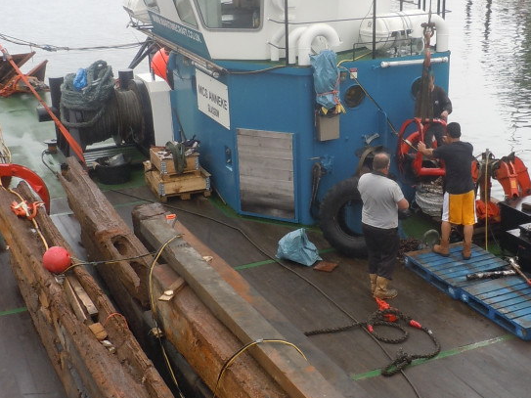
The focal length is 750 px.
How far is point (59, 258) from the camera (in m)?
6.613
